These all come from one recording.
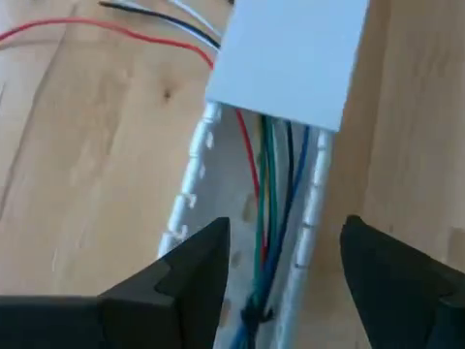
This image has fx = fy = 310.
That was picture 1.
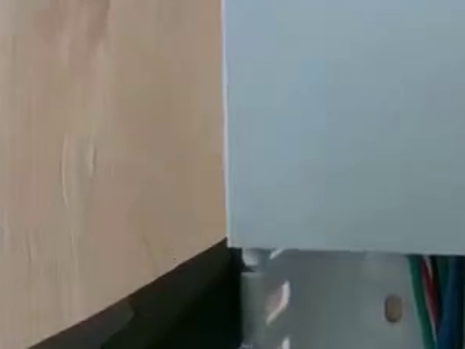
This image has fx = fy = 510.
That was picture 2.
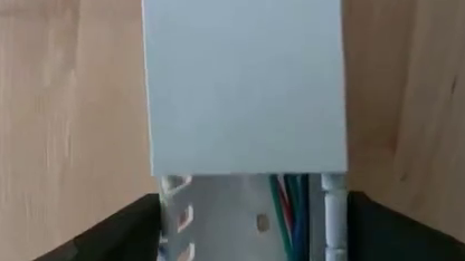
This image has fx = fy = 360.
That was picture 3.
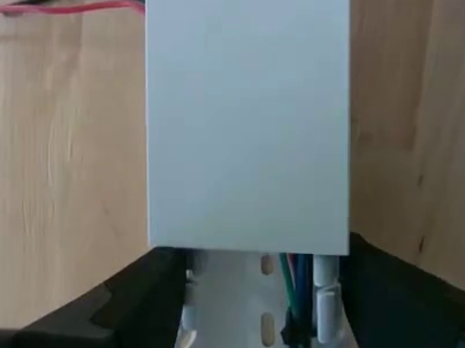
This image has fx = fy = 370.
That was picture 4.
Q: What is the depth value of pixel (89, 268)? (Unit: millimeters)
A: around 151 mm
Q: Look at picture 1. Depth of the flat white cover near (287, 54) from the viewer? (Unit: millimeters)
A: around 116 mm
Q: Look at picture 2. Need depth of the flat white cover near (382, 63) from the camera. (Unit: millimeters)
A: around 78 mm
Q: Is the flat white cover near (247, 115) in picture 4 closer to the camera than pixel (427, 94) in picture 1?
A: yes
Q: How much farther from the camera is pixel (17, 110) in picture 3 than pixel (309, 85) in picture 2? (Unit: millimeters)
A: 72 mm
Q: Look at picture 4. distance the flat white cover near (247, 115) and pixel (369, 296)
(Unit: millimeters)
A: around 51 mm
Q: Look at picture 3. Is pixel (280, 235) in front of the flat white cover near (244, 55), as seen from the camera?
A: no
